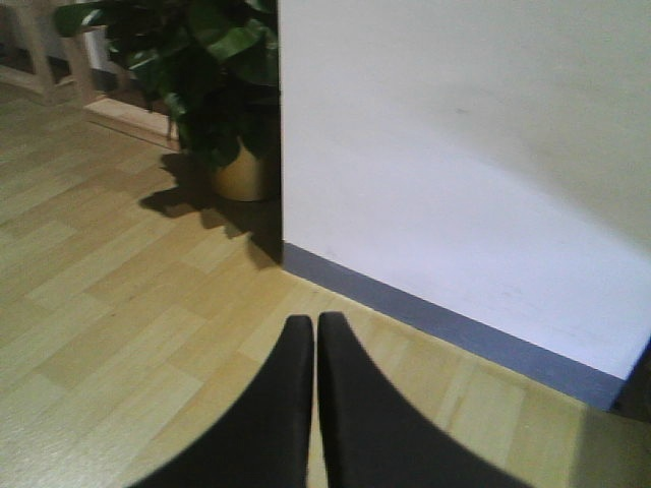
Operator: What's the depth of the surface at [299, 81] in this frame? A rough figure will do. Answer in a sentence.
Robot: I'd say 1.2 m.
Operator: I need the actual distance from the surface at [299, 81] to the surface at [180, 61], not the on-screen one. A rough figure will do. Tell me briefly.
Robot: Around 0.4 m.
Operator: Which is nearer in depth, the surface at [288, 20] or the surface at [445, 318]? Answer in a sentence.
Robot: The surface at [288, 20] is in front.
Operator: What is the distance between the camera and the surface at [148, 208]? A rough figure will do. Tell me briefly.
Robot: Maybe 1.8 m.
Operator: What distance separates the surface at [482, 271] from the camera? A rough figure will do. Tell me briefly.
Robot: Roughly 1.2 m from the viewpoint.
